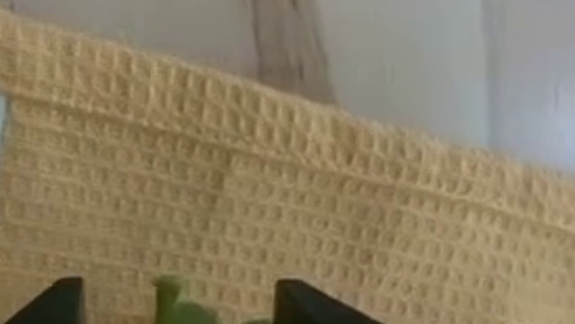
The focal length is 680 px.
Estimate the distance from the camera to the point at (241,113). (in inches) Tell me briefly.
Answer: Around 4.9 inches.
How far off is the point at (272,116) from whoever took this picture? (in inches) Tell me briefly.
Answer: Somewhere near 5.0 inches.
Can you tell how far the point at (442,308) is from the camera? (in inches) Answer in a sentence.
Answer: The depth is 5.6 inches.
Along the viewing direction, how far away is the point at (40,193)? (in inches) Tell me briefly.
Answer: 4.4 inches or so.
